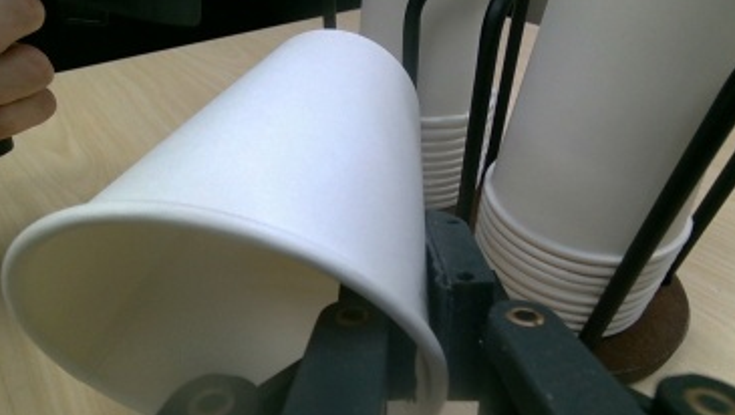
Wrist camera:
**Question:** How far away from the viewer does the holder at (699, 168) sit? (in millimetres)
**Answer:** 111mm

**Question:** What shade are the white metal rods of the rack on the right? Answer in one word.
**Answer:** Black

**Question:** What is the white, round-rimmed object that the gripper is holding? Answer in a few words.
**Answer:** A paper cup

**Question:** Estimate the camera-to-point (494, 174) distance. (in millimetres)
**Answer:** 174mm

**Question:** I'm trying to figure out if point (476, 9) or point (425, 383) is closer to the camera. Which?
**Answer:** point (425, 383)

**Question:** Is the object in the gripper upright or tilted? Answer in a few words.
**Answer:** Tilted on its side

